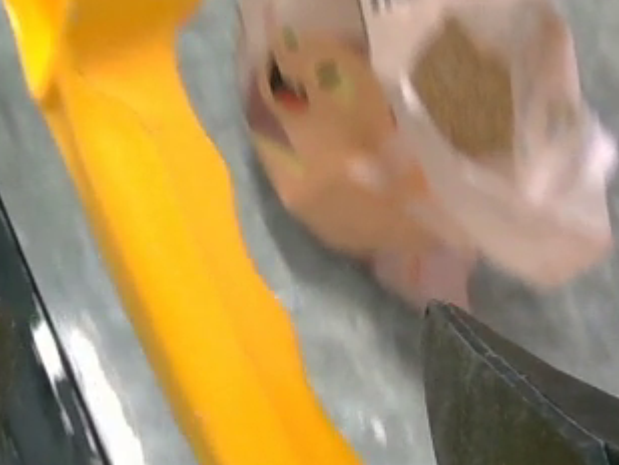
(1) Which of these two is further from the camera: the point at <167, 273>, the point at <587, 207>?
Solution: point at <587, 207>
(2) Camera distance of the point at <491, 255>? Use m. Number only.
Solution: 0.313
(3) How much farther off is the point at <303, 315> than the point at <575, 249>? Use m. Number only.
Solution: 0.143
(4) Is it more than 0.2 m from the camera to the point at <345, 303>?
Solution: Yes.
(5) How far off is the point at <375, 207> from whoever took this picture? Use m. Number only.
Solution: 0.366
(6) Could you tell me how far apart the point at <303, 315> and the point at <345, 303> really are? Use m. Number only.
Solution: 0.024
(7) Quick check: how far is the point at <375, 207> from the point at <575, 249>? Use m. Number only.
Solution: 0.100
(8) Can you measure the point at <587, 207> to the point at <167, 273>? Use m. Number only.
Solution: 0.213
